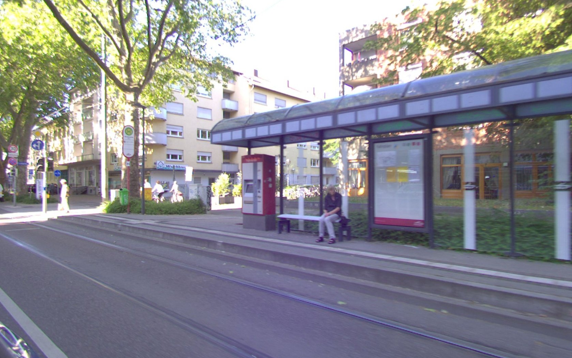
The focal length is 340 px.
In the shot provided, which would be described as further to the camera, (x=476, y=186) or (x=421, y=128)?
(x=421, y=128)

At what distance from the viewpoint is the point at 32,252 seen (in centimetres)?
830

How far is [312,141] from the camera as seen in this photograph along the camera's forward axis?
836 centimetres

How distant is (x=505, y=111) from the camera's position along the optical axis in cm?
563

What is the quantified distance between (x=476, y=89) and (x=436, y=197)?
7.32 feet

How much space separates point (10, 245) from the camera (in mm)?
9135

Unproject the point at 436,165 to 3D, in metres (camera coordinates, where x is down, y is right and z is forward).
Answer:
(-0.25, 2.83, 6.36)

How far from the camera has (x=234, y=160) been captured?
153ft

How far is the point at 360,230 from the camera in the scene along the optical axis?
7915 millimetres

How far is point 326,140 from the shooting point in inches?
315

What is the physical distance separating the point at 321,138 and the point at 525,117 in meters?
4.06

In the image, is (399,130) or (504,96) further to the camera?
(399,130)

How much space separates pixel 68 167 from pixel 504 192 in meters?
57.1

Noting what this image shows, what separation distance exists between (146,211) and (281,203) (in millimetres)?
8504

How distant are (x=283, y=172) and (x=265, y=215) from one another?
3.92 ft

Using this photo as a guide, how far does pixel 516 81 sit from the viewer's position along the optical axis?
4.37 meters

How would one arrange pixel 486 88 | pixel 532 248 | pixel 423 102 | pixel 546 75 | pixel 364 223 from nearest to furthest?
pixel 546 75 < pixel 486 88 < pixel 423 102 < pixel 532 248 < pixel 364 223

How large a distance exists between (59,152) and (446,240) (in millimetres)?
68161

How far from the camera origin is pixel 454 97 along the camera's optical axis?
4904 millimetres

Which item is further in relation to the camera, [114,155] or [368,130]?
[114,155]

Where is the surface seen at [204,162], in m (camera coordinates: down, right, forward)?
(-2.15, -11.26, 47.13)

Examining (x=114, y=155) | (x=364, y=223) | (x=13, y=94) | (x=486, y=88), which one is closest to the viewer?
(x=486, y=88)

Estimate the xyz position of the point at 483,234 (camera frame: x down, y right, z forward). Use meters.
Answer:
(0.98, 3.58, 6.13)
